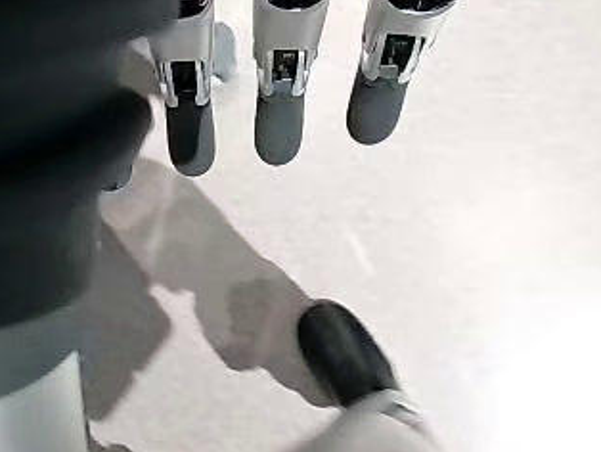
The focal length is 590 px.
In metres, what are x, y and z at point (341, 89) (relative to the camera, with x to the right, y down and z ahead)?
(0.037, -0.129, 0.589)

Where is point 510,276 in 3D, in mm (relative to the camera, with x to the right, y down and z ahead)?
(185, 47, 546)

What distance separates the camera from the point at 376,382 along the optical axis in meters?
0.52

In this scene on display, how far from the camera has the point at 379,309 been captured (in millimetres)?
564

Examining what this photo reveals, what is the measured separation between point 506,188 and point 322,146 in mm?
170

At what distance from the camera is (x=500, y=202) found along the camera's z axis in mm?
551

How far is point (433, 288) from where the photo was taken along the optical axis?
1.825 ft

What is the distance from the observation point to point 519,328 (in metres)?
0.54

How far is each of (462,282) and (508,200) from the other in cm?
8.2

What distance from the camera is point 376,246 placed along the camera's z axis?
0.57 meters

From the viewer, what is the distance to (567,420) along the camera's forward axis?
53.2 cm

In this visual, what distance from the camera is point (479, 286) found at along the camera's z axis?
1.803ft

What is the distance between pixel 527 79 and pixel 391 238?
0.18m

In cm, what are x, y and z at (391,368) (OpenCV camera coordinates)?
(8.3, 13.2, 54.0)

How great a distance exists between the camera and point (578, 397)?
532 millimetres
